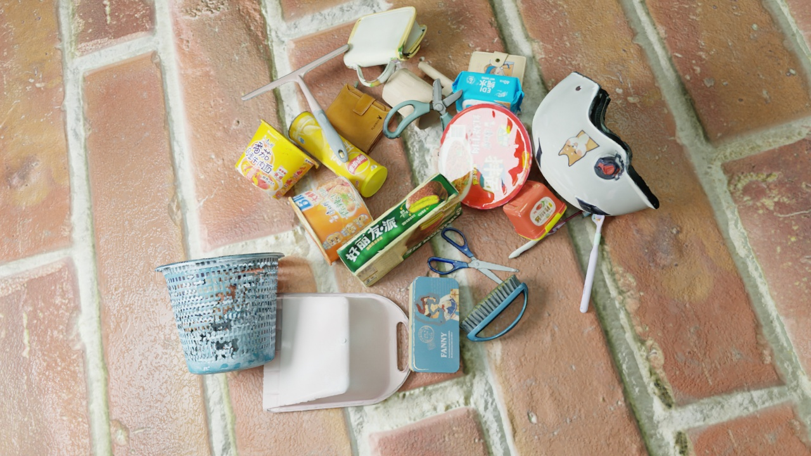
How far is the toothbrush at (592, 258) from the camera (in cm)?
105.9
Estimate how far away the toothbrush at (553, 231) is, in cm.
108.7
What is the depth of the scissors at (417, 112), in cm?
111.7
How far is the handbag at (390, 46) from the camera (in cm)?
118.4
